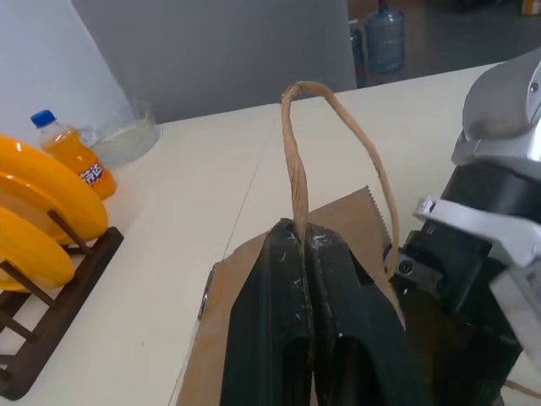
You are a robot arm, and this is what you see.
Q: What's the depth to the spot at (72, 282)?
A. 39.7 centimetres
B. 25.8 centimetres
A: A
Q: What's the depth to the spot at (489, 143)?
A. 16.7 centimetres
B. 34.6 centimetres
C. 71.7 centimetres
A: A
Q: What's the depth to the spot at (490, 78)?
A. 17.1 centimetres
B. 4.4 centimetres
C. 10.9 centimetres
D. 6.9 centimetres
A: A
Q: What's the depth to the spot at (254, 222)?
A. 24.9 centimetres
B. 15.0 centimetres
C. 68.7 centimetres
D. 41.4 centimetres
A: D
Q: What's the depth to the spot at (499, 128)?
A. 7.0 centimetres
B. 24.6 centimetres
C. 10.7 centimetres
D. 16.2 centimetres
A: D
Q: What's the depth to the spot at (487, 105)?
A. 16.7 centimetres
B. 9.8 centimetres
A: A
